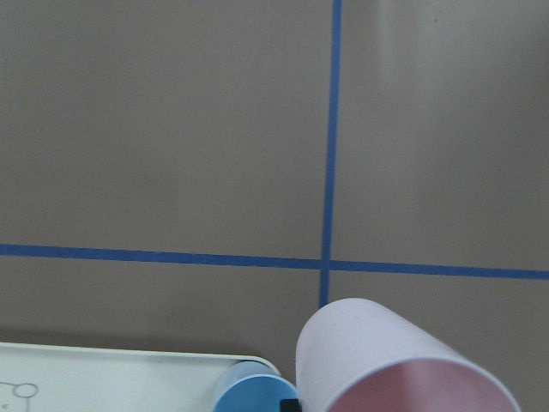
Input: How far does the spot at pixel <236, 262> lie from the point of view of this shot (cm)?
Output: 39.0 centimeters or so.
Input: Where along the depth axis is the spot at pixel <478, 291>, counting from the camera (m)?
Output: The camera is 0.431 meters from the spot at pixel <478, 291>.
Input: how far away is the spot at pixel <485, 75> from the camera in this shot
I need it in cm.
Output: Approximately 46.5 centimeters.
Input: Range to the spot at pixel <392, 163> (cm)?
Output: I'd say 43.2 centimeters.
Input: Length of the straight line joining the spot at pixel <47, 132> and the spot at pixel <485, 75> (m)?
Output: That's roughly 0.476 meters.
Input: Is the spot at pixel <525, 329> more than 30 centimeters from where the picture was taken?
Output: yep
